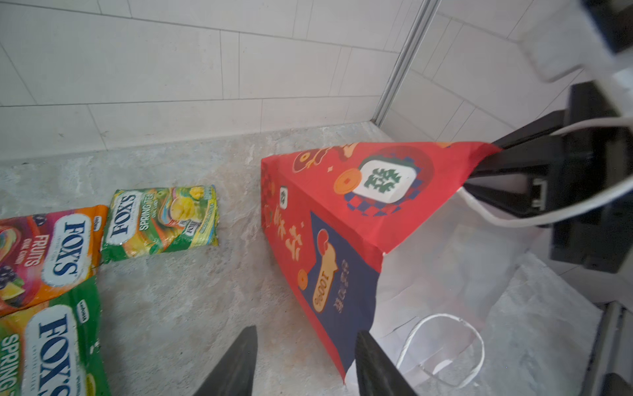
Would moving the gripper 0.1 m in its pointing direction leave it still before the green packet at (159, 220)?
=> yes
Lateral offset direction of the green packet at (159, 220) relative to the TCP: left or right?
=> left
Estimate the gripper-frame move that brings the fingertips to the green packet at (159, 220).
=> 0.201 m left, 0.062 m down, 0.199 m forward
